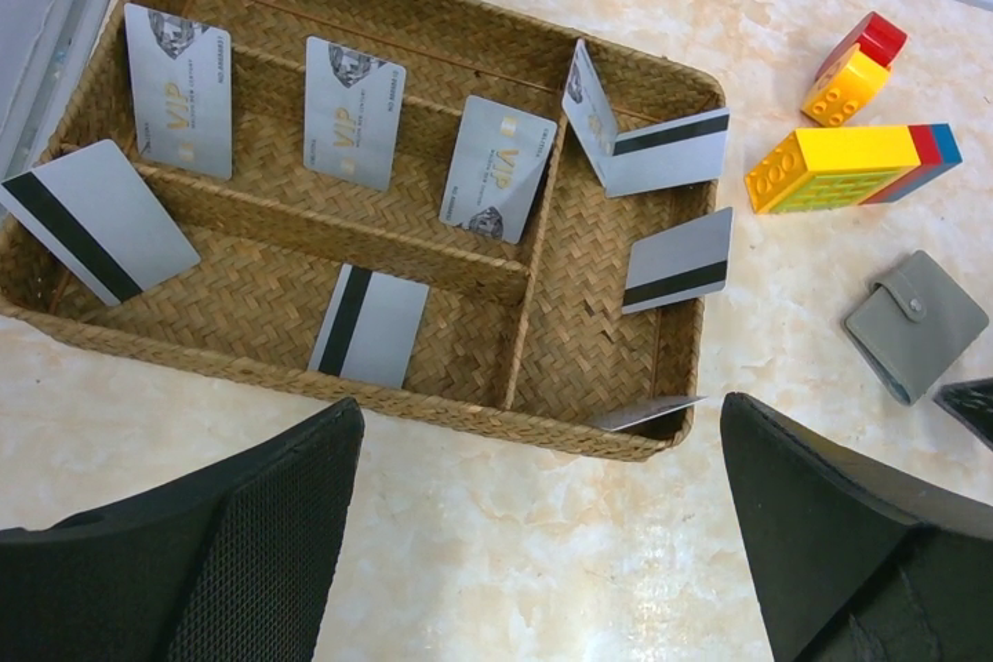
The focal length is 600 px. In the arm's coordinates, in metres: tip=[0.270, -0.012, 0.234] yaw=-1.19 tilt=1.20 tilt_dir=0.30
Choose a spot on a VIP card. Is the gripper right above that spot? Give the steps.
VIP card: at (353, 88)
Going straight down, the gripper lands at: (462, 479)
Error right in the image ~ -0.078 m
Error up in the image ~ 0.207 m
Image right, in the arm's axes = (cos(yaw), sin(yaw)) = (cos(-1.19), sin(-1.19)) = (0.372, -0.928)
Image up, in the arm's axes = (-sin(yaw), cos(yaw)) = (0.928, 0.372)
Move = error right * image right + error up * image up = -0.078 * (0.372, -0.928) + 0.207 * (0.928, 0.372) = (0.163, 0.149) m
New position = tip + move = (0.270, -0.012) + (0.163, 0.149) = (0.433, 0.137) m
Length of the move = sqrt(0.163**2 + 0.149**2) = 0.221 m
Lined up (within 0.02 m)? 0.221 >= 0.02, so no
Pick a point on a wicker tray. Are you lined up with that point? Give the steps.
Wicker tray: at (497, 330)
Going straight down, the gripper lands at: (462, 479)
Error right in the image ~ 0.017 m
Error up in the image ~ 0.090 m
Image right, in the arm's axes = (cos(yaw), sin(yaw)) = (cos(-1.19), sin(-1.19)) = (0.372, -0.928)
Image up, in the arm's axes = (-sin(yaw), cos(yaw)) = (0.928, 0.372)
Move = error right * image right + error up * image up = 0.017 * (0.372, -0.928) + 0.090 * (0.928, 0.372) = (0.090, 0.018) m
New position = tip + move = (0.270, -0.012) + (0.090, 0.018) = (0.360, 0.006) m
Length of the move = sqrt(0.090**2 + 0.018**2) = 0.092 m
Lined up (within 0.02 m)? 0.092 >= 0.02, so no
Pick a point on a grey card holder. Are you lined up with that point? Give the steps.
Grey card holder: at (915, 324)
Going straight down, the gripper lands at: (462, 479)
Error right in the image ~ 0.325 m
Error up in the image ~ 0.117 m
Image right, in the arm's axes = (cos(yaw), sin(yaw)) = (cos(-1.19), sin(-1.19)) = (0.372, -0.928)
Image up, in the arm's axes = (-sin(yaw), cos(yaw)) = (0.928, 0.372)
Move = error right * image right + error up * image up = 0.325 * (0.372, -0.928) + 0.117 * (0.928, 0.372) = (0.229, -0.258) m
New position = tip + move = (0.270, -0.012) + (0.229, -0.258) = (0.499, -0.270) m
Length of the move = sqrt(0.229**2 + (-0.258)**2) = 0.345 m
Lined up (within 0.02 m)? 0.345 >= 0.02, so no
